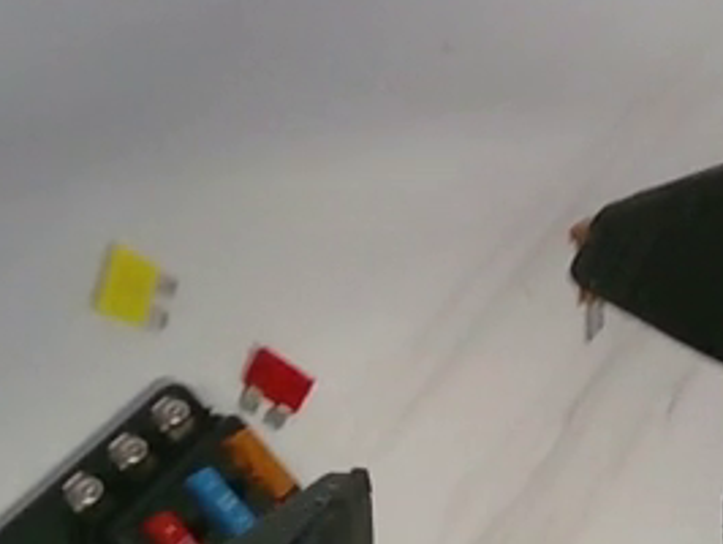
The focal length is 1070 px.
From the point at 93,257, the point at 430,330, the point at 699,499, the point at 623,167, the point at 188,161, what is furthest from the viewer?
the point at 623,167

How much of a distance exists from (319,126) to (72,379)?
0.383ft

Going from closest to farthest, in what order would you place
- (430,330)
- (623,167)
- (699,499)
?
(430,330), (699,499), (623,167)

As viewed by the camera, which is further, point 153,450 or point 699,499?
point 699,499

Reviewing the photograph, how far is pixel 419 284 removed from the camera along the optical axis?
354 millimetres

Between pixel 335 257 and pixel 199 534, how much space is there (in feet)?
0.349

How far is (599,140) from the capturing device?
1.412ft

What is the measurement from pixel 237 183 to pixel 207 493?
10.2cm

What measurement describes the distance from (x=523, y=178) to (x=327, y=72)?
85mm

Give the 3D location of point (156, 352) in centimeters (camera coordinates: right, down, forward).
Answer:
(-5.3, 2.2, 29.6)

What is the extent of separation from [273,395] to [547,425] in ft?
0.355

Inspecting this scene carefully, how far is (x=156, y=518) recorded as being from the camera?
0.838 feet

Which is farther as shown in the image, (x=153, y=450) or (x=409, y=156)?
(x=409, y=156)

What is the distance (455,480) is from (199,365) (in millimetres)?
91

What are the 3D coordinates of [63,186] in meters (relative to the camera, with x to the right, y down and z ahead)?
(-0.076, -0.022, 0.296)

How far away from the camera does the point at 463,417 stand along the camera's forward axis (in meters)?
0.347

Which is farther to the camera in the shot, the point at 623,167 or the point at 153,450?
the point at 623,167

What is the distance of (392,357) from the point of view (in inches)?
13.35

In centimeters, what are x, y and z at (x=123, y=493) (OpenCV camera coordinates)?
(-5.7, 5.4, 26.8)

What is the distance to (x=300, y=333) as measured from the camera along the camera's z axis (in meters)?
0.322

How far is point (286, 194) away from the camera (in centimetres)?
33.6

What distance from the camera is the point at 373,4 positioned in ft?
1.247

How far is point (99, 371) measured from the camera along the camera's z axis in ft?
0.937
